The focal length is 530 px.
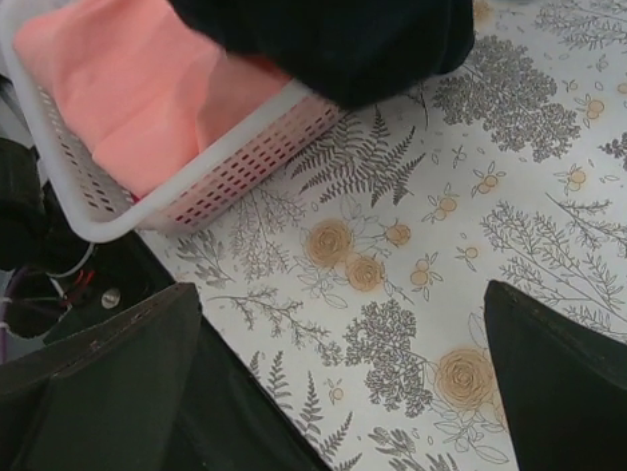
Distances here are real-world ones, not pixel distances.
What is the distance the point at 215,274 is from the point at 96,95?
18.3 centimetres

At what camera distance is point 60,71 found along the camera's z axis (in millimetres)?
464

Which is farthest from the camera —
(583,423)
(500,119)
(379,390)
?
(500,119)

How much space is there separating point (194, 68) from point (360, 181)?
165 mm

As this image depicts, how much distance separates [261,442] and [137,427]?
0.303 meters

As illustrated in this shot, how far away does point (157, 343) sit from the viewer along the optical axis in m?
0.119

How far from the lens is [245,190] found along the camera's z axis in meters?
0.457

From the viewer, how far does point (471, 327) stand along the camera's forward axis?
359 millimetres

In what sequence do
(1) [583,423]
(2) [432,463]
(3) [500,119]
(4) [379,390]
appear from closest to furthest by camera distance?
(1) [583,423] → (2) [432,463] → (4) [379,390] → (3) [500,119]

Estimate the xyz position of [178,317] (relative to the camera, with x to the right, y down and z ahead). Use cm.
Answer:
(-3.3, 2.0, 13.3)

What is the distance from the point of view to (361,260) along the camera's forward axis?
0.408 m

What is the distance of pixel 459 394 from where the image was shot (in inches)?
13.67

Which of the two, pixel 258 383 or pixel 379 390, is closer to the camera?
pixel 379 390

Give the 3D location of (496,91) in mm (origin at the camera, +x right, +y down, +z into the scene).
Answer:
(148, -116, 414)

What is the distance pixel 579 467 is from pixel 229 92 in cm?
34.1

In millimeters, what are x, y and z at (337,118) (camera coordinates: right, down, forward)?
(21, -100, 449)

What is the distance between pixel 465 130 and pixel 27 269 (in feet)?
1.453

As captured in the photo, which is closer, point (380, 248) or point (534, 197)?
point (534, 197)

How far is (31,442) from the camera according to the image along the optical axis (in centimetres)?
7.4

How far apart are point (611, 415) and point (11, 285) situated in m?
0.582

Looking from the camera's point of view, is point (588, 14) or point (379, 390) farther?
point (588, 14)

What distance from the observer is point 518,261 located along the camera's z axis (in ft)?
1.188

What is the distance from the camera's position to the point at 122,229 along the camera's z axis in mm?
369
